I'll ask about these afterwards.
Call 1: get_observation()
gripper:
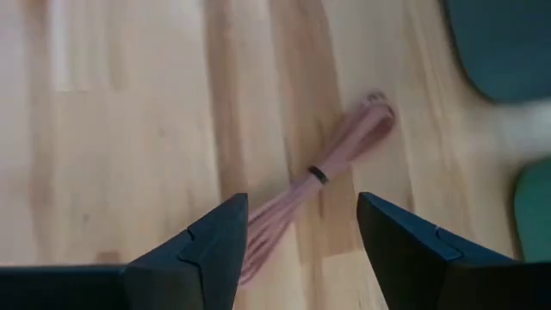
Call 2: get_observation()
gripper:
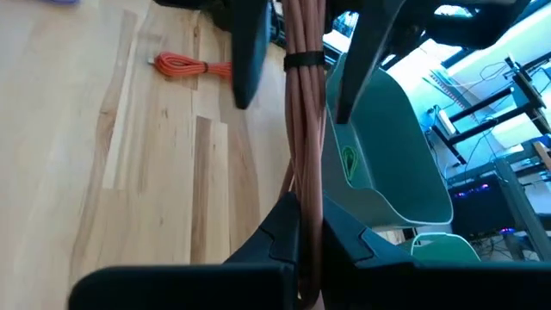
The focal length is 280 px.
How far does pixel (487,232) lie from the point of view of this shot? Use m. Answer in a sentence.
It's 2.330 metres away.
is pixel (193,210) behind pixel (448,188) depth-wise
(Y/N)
N
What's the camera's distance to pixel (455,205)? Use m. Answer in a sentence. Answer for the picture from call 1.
That's 0.196 metres.
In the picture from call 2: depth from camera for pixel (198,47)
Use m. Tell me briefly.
About 0.410 metres.
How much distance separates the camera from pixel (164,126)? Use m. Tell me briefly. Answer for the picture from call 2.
Approximately 0.322 metres.
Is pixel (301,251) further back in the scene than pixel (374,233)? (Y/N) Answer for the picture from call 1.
Y
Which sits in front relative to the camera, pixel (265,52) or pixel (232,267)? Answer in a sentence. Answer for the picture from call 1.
The nearer one is pixel (232,267).
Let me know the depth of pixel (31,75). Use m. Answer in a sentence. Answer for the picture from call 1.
The depth is 0.154 metres.
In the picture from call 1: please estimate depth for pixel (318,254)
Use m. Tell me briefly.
Roughly 0.172 metres.
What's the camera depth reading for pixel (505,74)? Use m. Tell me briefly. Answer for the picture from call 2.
About 2.776 metres.
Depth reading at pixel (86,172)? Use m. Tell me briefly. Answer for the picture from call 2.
About 0.253 metres from the camera.
